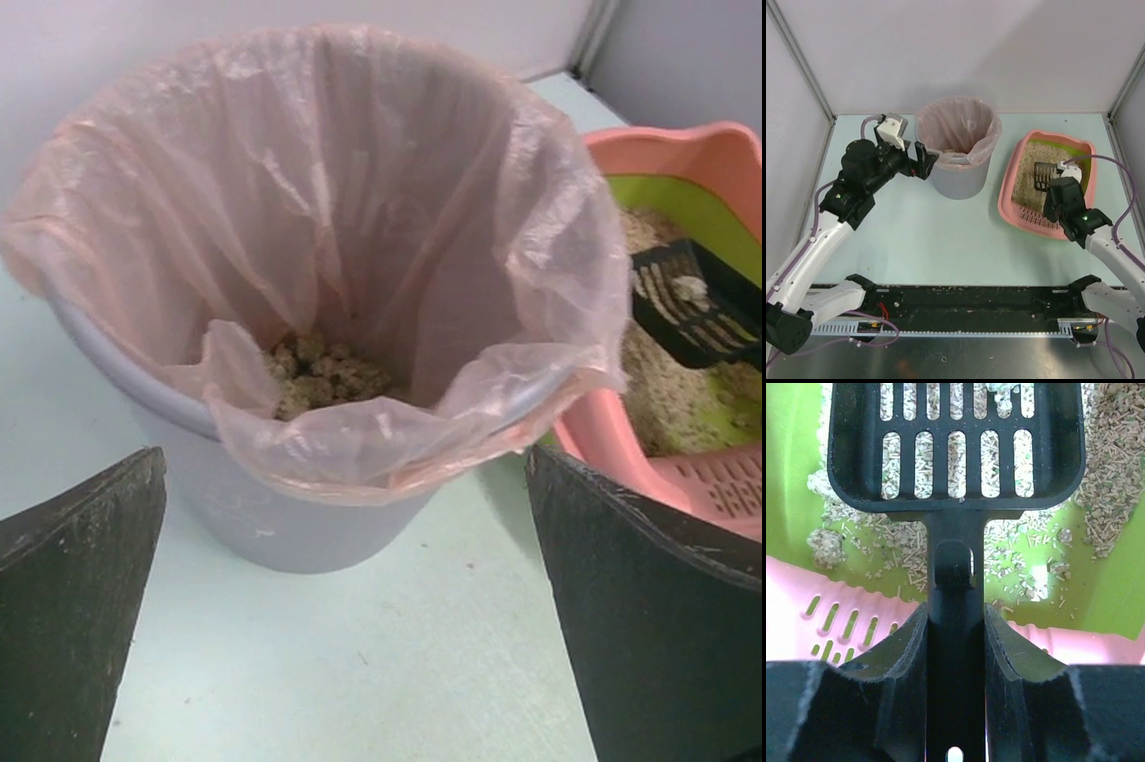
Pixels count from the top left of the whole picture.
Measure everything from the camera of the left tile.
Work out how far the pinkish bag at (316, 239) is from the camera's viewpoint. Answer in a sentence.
That's 39.0 centimeters.
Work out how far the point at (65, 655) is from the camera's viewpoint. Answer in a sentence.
That's 9.7 centimeters.
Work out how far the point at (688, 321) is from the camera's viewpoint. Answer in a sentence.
That's 47.9 centimeters.
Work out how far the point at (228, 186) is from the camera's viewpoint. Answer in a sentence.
That's 34.7 centimeters.
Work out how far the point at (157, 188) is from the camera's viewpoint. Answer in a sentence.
That's 30.8 centimeters.
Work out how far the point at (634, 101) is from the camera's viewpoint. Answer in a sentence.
That's 84.3 centimeters.
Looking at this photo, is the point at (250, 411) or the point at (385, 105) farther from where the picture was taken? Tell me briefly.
Looks like the point at (385, 105).
